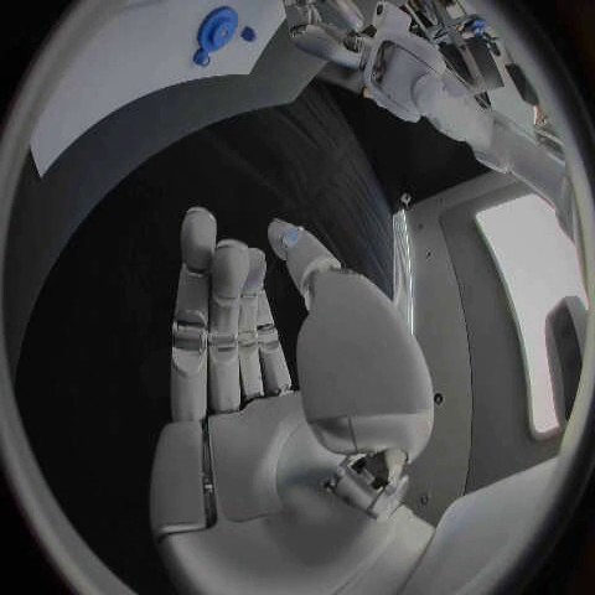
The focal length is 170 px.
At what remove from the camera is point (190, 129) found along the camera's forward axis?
0.25 meters
